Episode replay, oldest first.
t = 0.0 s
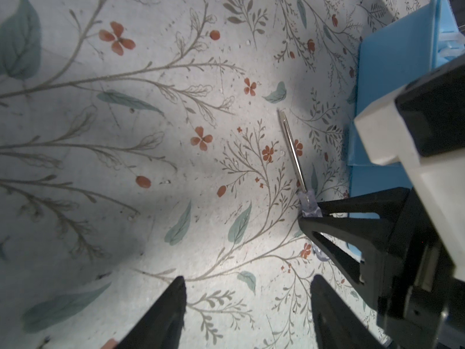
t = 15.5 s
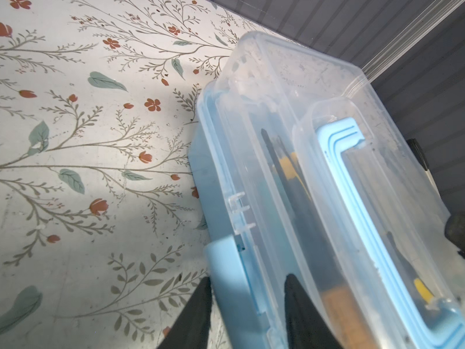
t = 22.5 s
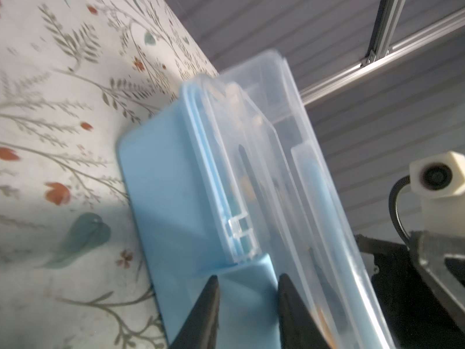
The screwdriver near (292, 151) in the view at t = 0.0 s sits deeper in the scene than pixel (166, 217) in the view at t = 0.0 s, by 2.1 in.
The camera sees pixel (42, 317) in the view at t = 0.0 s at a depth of 3.8 in.
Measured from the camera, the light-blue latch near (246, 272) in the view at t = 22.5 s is 3.7 in away.
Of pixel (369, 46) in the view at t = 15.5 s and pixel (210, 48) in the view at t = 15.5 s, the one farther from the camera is pixel (369, 46) in the view at t = 15.5 s.
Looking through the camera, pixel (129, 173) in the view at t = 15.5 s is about 7.0 in away.
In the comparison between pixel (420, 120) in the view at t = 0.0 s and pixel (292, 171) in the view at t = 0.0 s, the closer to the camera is pixel (420, 120) in the view at t = 0.0 s.
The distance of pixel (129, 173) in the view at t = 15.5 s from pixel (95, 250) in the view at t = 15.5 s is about 2.4 in.
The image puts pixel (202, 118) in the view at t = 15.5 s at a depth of 5.7 in.
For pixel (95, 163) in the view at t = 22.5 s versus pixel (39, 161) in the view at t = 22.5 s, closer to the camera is pixel (39, 161) in the view at t = 22.5 s.
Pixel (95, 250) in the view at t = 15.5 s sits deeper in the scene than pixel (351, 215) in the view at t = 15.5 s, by 2.3 in.
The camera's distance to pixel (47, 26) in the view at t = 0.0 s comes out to 3.6 in.
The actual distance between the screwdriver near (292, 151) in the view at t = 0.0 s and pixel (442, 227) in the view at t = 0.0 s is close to 4.2 in.
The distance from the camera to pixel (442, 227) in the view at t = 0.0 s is 3.5 in.
